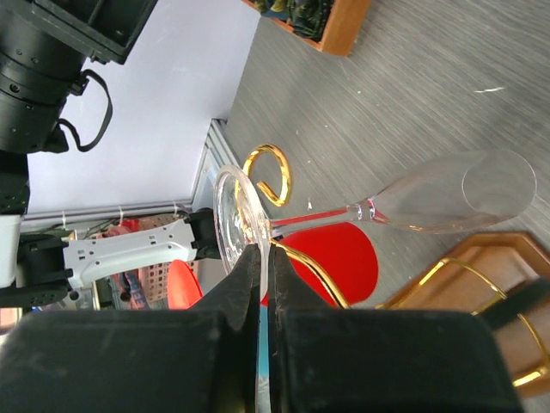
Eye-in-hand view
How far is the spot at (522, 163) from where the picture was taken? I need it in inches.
11.5 in.
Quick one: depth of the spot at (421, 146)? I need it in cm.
37.2 cm.
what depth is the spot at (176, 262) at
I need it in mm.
243 mm.
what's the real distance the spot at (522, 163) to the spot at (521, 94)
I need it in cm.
6.0 cm.
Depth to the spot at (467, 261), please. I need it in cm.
32.7 cm.
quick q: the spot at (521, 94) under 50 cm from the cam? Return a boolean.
True
